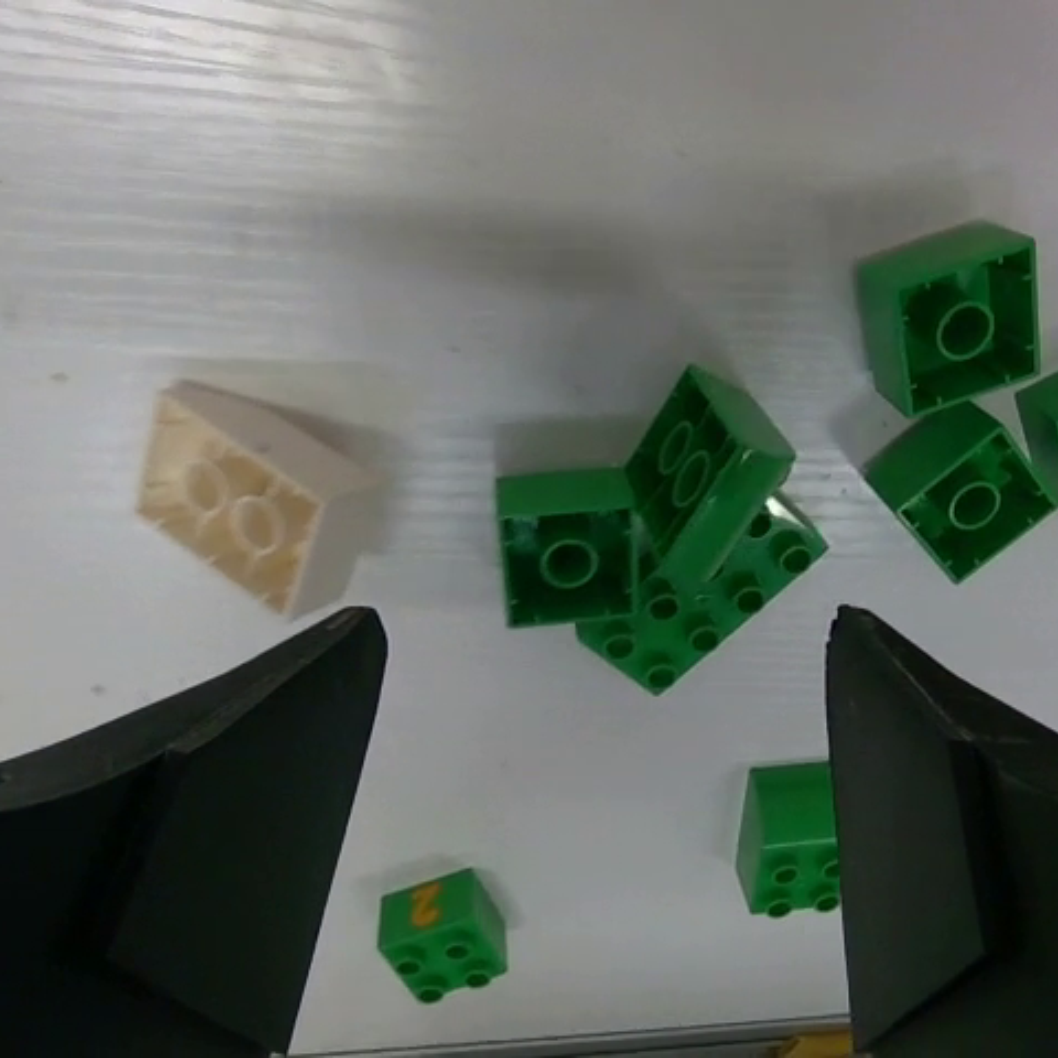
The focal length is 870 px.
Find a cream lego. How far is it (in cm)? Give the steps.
Pixel: (247, 497)
Opposite edges: (150, 428), (353, 561)
Size in pixels = sqrt((353 - 150)^2 + (561 - 428)^2) = 243 px
True size ≈ 5.1 cm
Distance = focal length * true size / size in pixels = 870 * 5.1 / 243 = 18.3 cm
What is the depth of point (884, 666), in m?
0.112
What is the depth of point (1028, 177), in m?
0.193
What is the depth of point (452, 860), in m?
0.275
